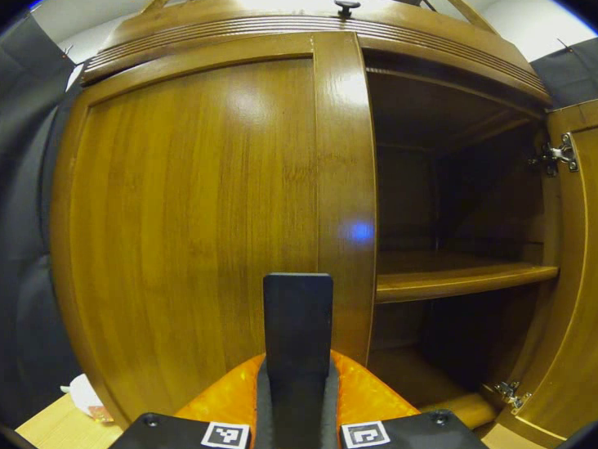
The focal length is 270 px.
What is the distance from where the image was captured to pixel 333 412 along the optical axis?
0.230 feet

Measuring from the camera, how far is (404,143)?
0.482 meters

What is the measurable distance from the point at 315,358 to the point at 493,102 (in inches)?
13.38

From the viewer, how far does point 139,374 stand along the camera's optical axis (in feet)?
0.567

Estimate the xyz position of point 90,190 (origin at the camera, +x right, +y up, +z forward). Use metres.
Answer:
(-0.182, 0.037, 0.175)

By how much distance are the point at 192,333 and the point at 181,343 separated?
17 millimetres

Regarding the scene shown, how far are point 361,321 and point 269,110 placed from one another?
15.8 cm

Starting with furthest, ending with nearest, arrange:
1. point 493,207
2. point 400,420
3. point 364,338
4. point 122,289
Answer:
point 493,207 → point 122,289 → point 364,338 → point 400,420

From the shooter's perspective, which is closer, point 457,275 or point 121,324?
point 121,324

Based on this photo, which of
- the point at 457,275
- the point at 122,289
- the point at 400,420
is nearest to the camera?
the point at 400,420

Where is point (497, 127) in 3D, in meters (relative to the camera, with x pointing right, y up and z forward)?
(0.300, 0.170, 0.287)

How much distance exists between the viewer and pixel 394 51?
0.186 m

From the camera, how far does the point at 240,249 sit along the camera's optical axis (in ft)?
0.523

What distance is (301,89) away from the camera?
0.500ft

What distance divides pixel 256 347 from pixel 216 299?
0.047 metres

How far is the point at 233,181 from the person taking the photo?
159mm

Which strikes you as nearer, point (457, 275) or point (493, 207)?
point (457, 275)

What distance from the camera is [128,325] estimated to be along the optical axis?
0.560 feet

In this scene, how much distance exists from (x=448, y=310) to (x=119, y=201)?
1.928 ft

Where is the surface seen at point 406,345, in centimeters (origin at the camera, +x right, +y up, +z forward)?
(27.1, -33.8, 54.8)

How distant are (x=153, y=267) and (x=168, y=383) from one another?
12.6cm

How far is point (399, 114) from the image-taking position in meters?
0.316

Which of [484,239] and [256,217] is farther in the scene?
[484,239]
